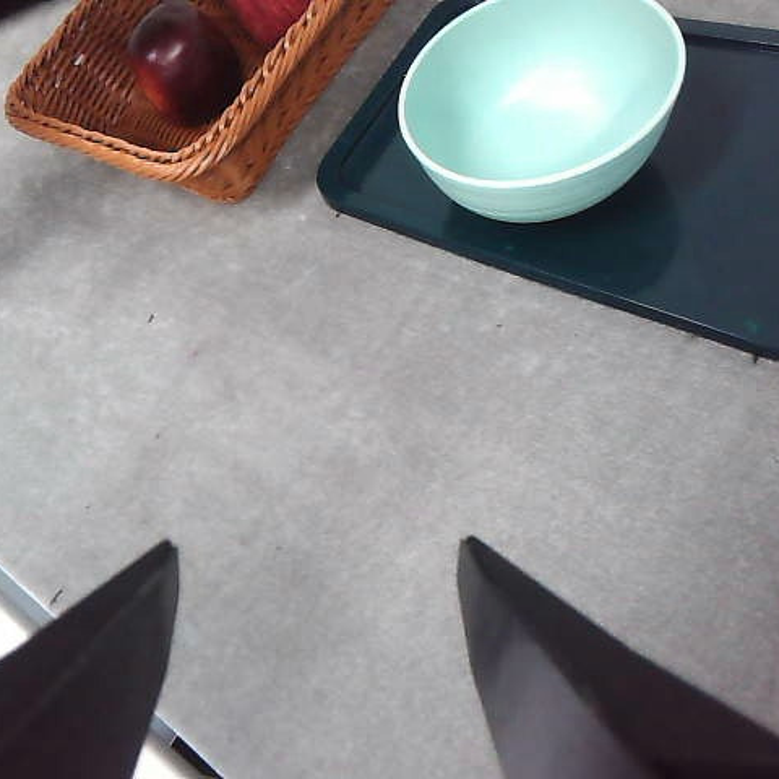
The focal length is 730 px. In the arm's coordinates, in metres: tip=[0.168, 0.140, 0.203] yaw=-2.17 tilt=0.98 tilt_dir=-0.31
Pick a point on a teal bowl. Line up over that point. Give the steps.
Teal bowl: at (537, 101)
Spot straight below the gripper: (509, 713)
Error right in the picture ≈ 0.056 m
Error up in the picture ≈ 0.282 m
Picture right, in the arm's axes = (cos(yaw), sin(yaw)) = (cos(-2.17), sin(-2.17)) = (-0.564, -0.826)
Picture up, in the arm's axes = (-sin(yaw), cos(yaw)) = (0.826, -0.564)
Move = error right × picture right + error up × picture up = 0.056 × (-0.564, -0.826) + 0.282 × (0.826, -0.564) = (0.201, -0.205) m
Goal = tip + move = (0.168, 0.140) + (0.201, -0.205) = (0.369, -0.065) m
Distance to move = √(0.201² + (-0.205)²) = 0.287 m
Lined up to begin with (within 0.02 m)? 0.287 ≥ 0.02, so no
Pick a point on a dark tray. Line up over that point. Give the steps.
Dark tray: at (703, 247)
Spot straight below the gripper: (509, 713)
Error right in the picture ≈ 0.108 m
Error up in the picture ≈ 0.180 m
Picture right, in the arm's axes = (cos(yaw), sin(yaw)) = (cos(-2.17), sin(-2.17)) = (-0.564, -0.826)
Picture up, in the arm's axes = (-sin(yaw), cos(yaw)) = (0.826, -0.564)
Move = error right × picture right + error up × picture up = 0.108 × (-0.564, -0.826) + 0.180 × (0.826, -0.564) = (0.088, -0.191) m
Goal = tip + move = (0.168, 0.140) + (0.088, -0.191) = (0.256, -0.051) m
Distance to move = √(0.088² + (-0.191)²) = 0.210 m
Lined up to begin with (within 0.02 m)? 0.210 ≥ 0.02, so no
